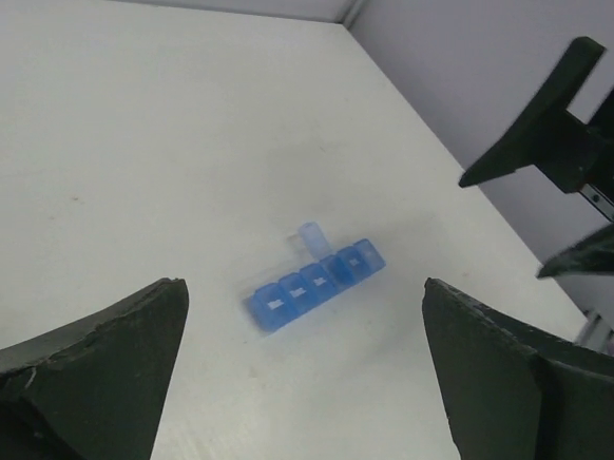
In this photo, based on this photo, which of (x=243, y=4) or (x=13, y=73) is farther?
(x=243, y=4)

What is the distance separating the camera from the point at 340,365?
39.2 cm

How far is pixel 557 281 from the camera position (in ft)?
2.345

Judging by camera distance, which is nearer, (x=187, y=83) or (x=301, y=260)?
(x=301, y=260)

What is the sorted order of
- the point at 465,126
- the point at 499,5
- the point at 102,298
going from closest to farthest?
the point at 102,298 < the point at 499,5 < the point at 465,126

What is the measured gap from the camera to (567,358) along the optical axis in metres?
0.077

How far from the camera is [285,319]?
369 mm

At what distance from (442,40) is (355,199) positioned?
407mm

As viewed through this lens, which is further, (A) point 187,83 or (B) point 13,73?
(A) point 187,83

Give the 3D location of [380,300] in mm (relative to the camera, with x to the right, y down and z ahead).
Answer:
(82, 79, 464)

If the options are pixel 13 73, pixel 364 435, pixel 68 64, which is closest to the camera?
pixel 364 435

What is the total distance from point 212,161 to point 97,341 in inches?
15.38

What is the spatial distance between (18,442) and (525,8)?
2.622 feet

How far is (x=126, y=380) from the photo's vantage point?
10.1 cm

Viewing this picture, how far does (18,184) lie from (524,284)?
0.648 m

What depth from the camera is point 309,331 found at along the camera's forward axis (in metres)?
0.397

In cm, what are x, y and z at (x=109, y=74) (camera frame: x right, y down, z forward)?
(-22.2, -17.5, 46.2)

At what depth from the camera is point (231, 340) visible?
354mm

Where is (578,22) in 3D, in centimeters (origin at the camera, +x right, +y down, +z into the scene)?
(39.8, -30.4, 61.1)

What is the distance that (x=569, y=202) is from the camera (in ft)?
2.214

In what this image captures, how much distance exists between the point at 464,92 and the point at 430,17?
5.91 inches

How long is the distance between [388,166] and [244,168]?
0.245m

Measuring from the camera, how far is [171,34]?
555 mm
